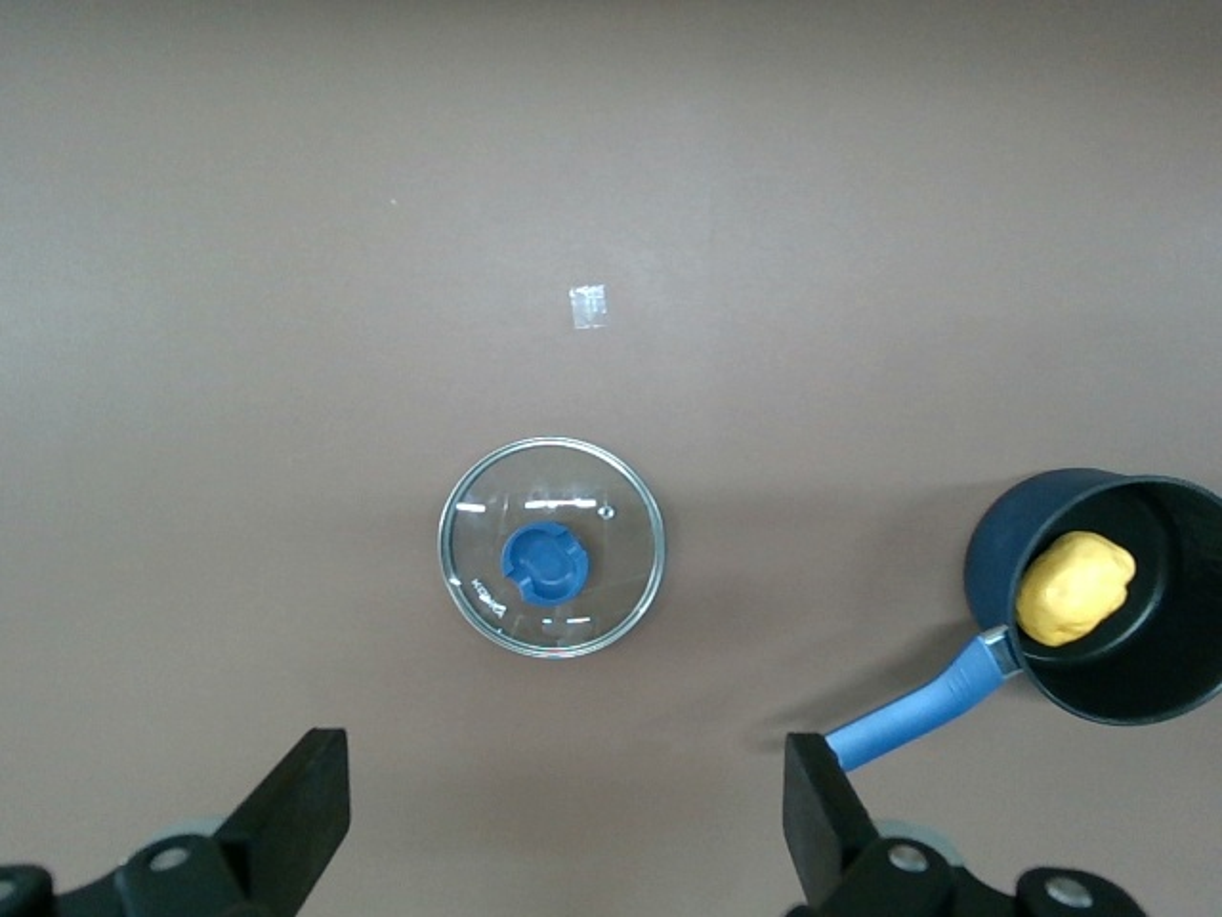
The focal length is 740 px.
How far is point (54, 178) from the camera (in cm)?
53.5
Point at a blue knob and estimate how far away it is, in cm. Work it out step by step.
Location: (545, 558)
Endpoints: (519, 528), (571, 596)
Size in pixels = sqrt((571 - 519)**2 + (596 - 528)**2) = 86 px
True size ~ 6.0 cm
Depth = focal length * true size / size in pixels = 740 * 6.0 / 86 = 51.6 cm
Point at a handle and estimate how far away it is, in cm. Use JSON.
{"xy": [986, 660], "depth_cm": 49.2}
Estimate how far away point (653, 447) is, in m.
0.555
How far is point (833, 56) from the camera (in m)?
0.515
